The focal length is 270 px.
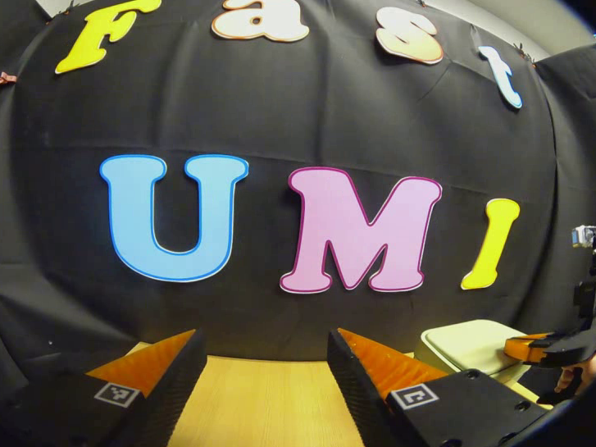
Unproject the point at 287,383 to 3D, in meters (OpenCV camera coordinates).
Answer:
(-0.012, 0.477, 0.571)

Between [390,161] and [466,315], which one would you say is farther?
[466,315]

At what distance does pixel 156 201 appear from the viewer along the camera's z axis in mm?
485

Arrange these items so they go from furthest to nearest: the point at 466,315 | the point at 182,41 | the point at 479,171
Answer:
1. the point at 466,315
2. the point at 479,171
3. the point at 182,41

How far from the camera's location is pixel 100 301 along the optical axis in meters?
0.517

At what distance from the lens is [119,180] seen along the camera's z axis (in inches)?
18.15

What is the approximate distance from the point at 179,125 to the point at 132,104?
0.143m

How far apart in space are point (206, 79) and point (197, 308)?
0.598 metres

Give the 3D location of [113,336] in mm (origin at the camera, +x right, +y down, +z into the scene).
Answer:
(-545, 405, 583)

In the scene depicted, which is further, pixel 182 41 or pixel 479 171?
pixel 479 171

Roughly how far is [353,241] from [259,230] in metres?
0.202

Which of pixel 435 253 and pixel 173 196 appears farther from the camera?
pixel 435 253

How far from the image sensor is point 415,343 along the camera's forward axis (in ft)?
2.161

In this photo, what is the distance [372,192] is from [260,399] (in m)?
0.605

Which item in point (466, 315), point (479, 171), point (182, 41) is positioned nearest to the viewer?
point (182, 41)

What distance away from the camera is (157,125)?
461 millimetres

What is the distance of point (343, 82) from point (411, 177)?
0.924 ft

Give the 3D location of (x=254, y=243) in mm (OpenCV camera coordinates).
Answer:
(-89, 47, 536)

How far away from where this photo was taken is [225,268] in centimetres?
54.0

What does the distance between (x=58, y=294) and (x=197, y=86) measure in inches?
28.83

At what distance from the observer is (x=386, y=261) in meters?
0.576

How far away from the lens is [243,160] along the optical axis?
498 millimetres

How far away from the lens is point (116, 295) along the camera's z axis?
521mm
